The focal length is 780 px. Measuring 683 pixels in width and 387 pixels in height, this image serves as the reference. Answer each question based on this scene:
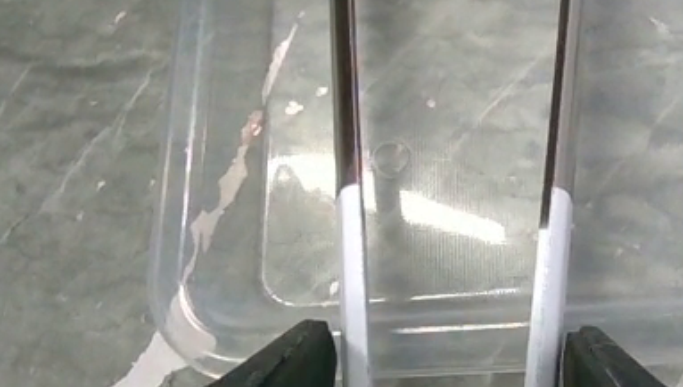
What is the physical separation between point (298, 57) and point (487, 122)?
0.054 m

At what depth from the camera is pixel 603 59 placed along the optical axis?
19.7 cm

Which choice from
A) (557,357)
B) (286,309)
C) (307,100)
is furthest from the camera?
(307,100)

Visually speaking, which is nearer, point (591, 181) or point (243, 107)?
point (591, 181)

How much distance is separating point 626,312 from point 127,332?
11.8 cm

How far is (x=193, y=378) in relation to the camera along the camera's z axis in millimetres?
185

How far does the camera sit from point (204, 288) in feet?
0.634

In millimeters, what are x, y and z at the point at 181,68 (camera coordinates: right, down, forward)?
(-42, -33, 220)

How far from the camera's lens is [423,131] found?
19.9 centimetres

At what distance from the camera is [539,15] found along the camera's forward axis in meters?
0.206

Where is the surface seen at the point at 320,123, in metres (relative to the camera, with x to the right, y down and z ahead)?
(-0.005, -0.018, 0.205)

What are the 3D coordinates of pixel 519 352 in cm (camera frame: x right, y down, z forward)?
(4.1, 3.6, 17.1)

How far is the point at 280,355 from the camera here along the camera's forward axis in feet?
0.420

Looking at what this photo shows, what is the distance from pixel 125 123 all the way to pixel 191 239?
0.128ft

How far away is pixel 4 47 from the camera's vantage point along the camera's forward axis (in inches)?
9.20

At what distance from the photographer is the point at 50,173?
215 mm

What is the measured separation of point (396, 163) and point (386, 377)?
5.4 cm

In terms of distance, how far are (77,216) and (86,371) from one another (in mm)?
40

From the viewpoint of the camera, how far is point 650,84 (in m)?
0.192

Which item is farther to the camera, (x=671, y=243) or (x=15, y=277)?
(x=15, y=277)

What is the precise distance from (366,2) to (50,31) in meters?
0.088

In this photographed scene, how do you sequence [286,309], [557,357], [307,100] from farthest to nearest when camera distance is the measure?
1. [307,100]
2. [286,309]
3. [557,357]

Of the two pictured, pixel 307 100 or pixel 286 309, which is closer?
pixel 286 309
